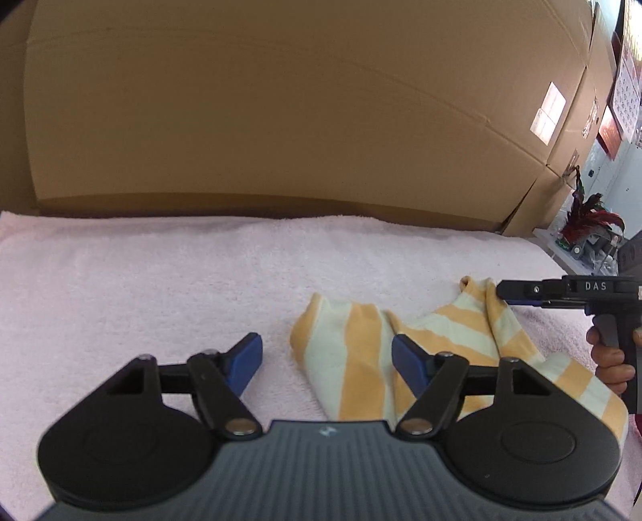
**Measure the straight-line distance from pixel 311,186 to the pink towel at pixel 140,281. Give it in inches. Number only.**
6.8

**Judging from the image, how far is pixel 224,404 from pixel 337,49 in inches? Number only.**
9.4

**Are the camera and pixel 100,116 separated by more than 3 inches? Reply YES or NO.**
YES

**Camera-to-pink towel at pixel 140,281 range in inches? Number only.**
6.6

